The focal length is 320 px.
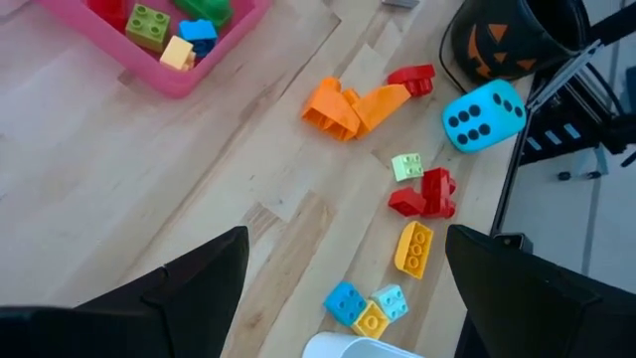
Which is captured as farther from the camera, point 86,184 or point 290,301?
point 290,301

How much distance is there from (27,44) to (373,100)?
0.344 metres

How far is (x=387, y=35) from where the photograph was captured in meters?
0.482

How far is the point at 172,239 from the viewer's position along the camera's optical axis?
0.295m

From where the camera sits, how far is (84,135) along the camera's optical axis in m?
0.283

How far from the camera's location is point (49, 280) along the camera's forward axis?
251 mm

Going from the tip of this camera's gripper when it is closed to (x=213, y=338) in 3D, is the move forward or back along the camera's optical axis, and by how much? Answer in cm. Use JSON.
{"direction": "back", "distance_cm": 2.9}

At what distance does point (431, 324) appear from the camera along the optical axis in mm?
399

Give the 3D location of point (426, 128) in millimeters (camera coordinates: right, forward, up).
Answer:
(156, 473, 78)

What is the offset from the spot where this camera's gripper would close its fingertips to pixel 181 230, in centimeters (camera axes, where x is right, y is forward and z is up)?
(-14.0, 19.0, -2.6)

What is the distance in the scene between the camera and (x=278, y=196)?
34.9 cm

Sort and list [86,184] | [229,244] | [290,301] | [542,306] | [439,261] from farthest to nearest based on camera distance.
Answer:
1. [439,261]
2. [290,301]
3. [86,184]
4. [229,244]
5. [542,306]

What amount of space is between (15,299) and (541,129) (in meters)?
0.920

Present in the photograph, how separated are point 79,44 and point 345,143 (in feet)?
0.948

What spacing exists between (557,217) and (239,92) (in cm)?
235.6

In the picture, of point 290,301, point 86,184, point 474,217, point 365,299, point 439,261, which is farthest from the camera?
point 474,217

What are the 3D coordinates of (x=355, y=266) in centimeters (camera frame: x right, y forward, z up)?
(4.0, 37.1, -9.7)

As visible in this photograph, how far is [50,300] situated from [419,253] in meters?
0.359

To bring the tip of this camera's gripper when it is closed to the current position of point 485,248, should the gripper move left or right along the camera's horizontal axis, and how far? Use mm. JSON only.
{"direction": "right", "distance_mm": 34}

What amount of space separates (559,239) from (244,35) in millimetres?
2339

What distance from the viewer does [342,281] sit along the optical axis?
0.351 m

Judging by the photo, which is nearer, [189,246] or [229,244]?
[229,244]

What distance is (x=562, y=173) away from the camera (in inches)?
85.69

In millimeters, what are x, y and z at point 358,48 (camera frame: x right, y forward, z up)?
(53, 450, 188)

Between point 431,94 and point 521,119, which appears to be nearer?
point 521,119

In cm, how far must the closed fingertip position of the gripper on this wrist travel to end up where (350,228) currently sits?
27.3

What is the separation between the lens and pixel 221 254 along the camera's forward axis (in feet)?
0.275
